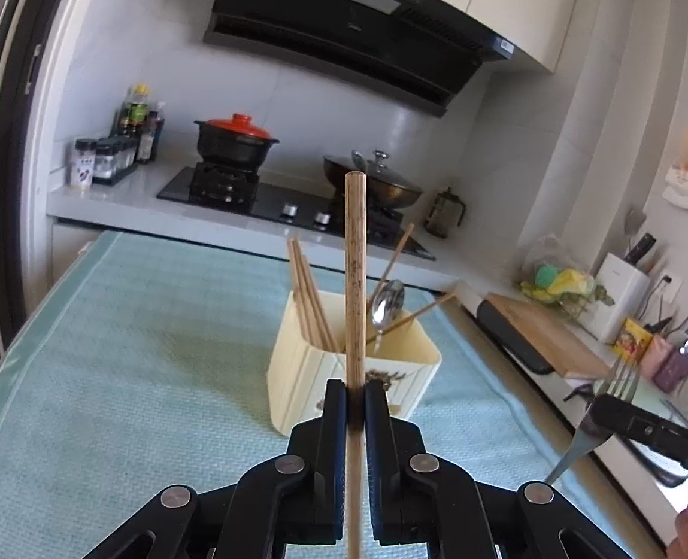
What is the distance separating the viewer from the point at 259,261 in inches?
29.97

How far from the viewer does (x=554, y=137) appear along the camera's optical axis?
93.8cm

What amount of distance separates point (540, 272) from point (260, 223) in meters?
0.785

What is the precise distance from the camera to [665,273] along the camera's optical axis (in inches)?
31.79

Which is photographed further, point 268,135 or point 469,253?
point 469,253

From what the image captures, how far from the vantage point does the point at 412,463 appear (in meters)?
0.079

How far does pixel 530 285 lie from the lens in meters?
1.020

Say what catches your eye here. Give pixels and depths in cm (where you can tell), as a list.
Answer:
- single wooden chopstick [355,283]
- red lid [241,125]: 90.6 cm

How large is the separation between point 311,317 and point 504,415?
1.202 ft

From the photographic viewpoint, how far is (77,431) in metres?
0.268

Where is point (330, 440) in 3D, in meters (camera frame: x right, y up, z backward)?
(-0.004, -0.041, -0.089)

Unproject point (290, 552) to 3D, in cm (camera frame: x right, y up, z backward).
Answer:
(-4.7, -23.0, -24.8)

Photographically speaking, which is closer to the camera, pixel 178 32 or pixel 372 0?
pixel 372 0

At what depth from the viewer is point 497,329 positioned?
762 mm

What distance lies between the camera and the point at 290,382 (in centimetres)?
35.4

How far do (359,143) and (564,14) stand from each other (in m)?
0.915

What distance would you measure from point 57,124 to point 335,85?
36.03 inches

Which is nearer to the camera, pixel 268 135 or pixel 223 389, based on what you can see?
pixel 223 389
